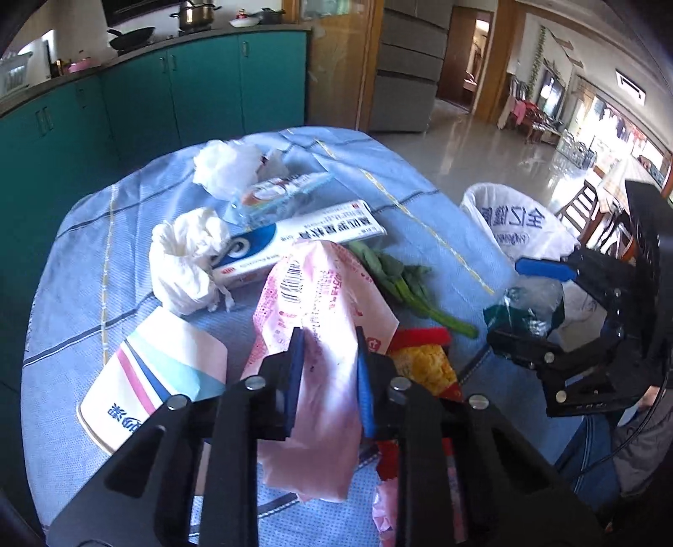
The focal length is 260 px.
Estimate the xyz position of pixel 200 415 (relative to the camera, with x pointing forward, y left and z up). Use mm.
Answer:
(62, 38, -44)

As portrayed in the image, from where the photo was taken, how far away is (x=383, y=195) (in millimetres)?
280

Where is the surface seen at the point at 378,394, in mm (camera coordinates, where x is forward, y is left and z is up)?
(72, -16, -38)

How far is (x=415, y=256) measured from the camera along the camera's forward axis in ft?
0.724

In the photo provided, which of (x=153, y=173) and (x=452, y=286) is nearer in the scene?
(x=452, y=286)

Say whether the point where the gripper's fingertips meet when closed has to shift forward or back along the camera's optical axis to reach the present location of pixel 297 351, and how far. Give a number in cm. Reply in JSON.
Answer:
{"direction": "back", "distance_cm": 3.4}

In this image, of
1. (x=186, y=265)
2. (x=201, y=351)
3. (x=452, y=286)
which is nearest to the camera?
(x=201, y=351)

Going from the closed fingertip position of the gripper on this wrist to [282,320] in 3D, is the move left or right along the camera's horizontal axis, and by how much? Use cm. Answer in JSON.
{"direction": "left", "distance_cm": 2.2}

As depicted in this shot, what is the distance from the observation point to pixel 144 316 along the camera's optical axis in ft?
0.517

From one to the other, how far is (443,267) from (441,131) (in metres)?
2.575

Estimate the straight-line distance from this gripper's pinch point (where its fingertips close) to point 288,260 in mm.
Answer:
46

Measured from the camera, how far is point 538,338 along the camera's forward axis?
116 millimetres

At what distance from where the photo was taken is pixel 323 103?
4.317 ft

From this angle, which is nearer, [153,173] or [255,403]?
[255,403]

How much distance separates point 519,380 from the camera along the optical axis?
0.145 metres

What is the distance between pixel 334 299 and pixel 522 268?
0.586 feet

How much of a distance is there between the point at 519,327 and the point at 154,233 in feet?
0.856

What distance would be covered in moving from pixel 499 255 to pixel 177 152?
0.449m

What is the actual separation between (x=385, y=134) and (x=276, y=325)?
2.045 m

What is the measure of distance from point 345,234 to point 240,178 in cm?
11.4

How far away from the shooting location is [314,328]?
0.116 m

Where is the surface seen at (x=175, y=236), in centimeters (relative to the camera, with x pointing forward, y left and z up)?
(15.6, 10.5, 2.4)

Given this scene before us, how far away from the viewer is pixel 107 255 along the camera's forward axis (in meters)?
0.197

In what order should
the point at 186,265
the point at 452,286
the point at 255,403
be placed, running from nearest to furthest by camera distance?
the point at 255,403 → the point at 186,265 → the point at 452,286

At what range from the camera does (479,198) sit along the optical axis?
1.201ft

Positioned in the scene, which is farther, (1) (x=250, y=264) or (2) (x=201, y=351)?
(1) (x=250, y=264)

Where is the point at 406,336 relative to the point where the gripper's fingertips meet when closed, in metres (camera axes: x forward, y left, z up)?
(0.020, -0.050, -0.006)
